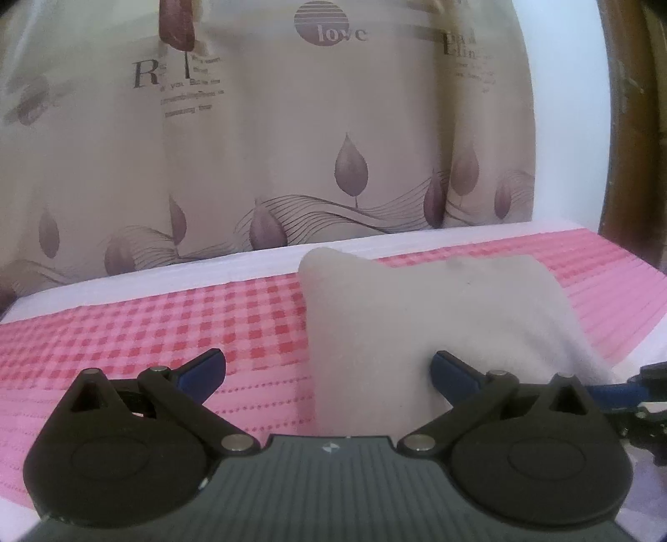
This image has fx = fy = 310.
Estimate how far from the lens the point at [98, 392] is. 0.065 meters from the camera.
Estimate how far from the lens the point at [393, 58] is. 0.366 meters from the camera.
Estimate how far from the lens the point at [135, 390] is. 0.076 meters from the camera.
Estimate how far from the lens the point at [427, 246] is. 0.418 meters from the camera.
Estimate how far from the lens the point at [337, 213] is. 0.466 meters from the camera.
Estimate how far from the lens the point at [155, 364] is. 0.234 meters from the camera.
